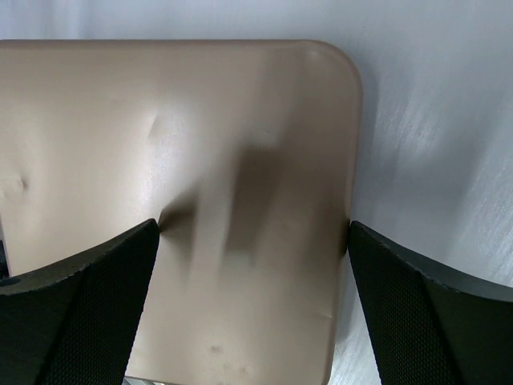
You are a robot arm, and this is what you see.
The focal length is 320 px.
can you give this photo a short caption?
close-up from a gripper over a smooth surface
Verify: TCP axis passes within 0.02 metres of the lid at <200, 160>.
No.
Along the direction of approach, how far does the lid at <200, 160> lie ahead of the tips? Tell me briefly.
Something like 0.017 metres.
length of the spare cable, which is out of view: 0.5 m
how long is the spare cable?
the spare cable is 0.5 m long.
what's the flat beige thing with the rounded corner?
a smooth plastic-looking panel or lid
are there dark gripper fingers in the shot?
yes, two dark fingers come in from the lower edges.
